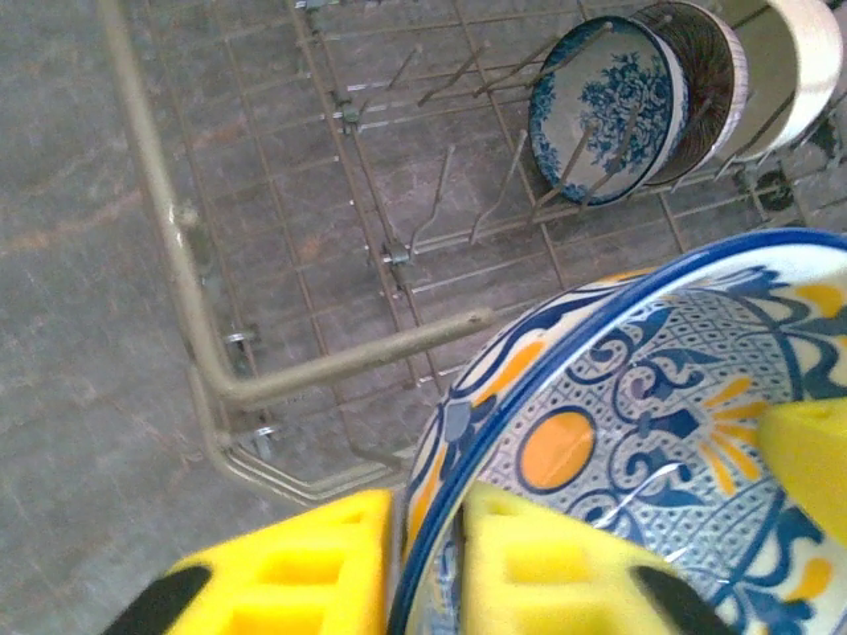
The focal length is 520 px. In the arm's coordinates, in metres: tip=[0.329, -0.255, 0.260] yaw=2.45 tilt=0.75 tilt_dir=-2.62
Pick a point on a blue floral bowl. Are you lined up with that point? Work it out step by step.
Blue floral bowl: at (604, 107)
Where the gripper would land if lowered straight down: (309, 468)
Gap right in the image ≈ 0.192 m
Gap up in the image ≈ 0.245 m
Image right, in the arm's axes = (cos(yaw), sin(yaw)) = (cos(2.45), sin(2.45)) = (-0.770, 0.638)
Image up, in the arm's axes = (-sin(yaw), cos(yaw)) = (-0.638, -0.770)
Move = gap right · image right + gap up · image up = 0.192 · (-0.770, 0.638) + 0.245 · (-0.638, -0.770) = (-0.304, -0.066) m
Target = tip + move = (0.329, -0.255) + (-0.304, -0.066) = (0.025, -0.321) m
Length of the move = √((-0.304)² + (-0.066)²) = 0.311 m
Lined up (within 0.02 m)? 0.311 ≥ 0.02, so no
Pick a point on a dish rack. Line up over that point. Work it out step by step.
Dish rack: at (344, 356)
Where the gripper would land if lowered straight down: (309, 468)
Gap right in the image ≈ -0.013 m (as if seen from straight overhead; perspective puts the point's pixel right of the landing spot)
Gap up in the image ≈ 0.030 m
Image right, in the arm's axes = (cos(yaw), sin(yaw)) = (cos(2.45), sin(2.45)) = (-0.770, 0.638)
Image up, in the arm's axes = (-sin(yaw), cos(yaw)) = (-0.638, -0.770)
Move = gap right · image right + gap up · image up = -0.013 · (-0.770, 0.638) + 0.030 · (-0.638, -0.770) = (-0.009, -0.031) m
Target = tip + move = (0.329, -0.255) + (-0.009, -0.031) = (0.320, -0.286) m
Length of the move = √((-0.009)² + (-0.031)²) = 0.032 m
Lined up before moving (within 0.02 m)? 0.032 ≥ 0.02, so no
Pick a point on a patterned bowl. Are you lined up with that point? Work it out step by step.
Patterned bowl: at (635, 437)
Where the gripper would land if lowered straight down: (309, 468)
Gap right in the image ≈ 0.062 m
Gap up in the image ≈ 0.013 m
Image right, in the arm's axes = (cos(yaw), sin(yaw)) = (cos(2.45), sin(2.45)) = (-0.770, 0.638)
Image up, in the arm's axes = (-sin(yaw), cos(yaw)) = (-0.638, -0.770)
Move = gap right · image right + gap up · image up = 0.062 · (-0.770, 0.638) + 0.013 · (-0.638, -0.770) = (-0.056, 0.030) m
Target = tip + move = (0.329, -0.255) + (-0.056, 0.030) = (0.273, -0.225) m
Length of the move = √((-0.056)² + 0.030²) = 0.064 m
Lined up (within 0.02 m)? 0.064 ≥ 0.02, so no
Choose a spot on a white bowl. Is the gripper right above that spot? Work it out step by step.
White bowl: at (809, 54)
Where the gripper would land if lowered straight down: (309, 468)
Gap right in the image ≈ 0.282 m
Gap up in the image ≈ 0.243 m
Image right, in the arm's axes = (cos(yaw), sin(yaw)) = (cos(2.45), sin(2.45)) = (-0.770, 0.638)
Image up, in the arm's axes = (-sin(yaw), cos(yaw)) = (-0.638, -0.770)
Move = gap right · image right + gap up · image up = 0.282 · (-0.770, 0.638) + 0.243 · (-0.638, -0.770) = (-0.372, -0.007) m
Target = tip + move = (0.329, -0.255) + (-0.372, -0.007) = (-0.043, -0.262) m
Length of the move = √((-0.372)² + (-0.007)²) = 0.372 m
Lined up (within 0.02 m)? 0.372 ≥ 0.02, so no
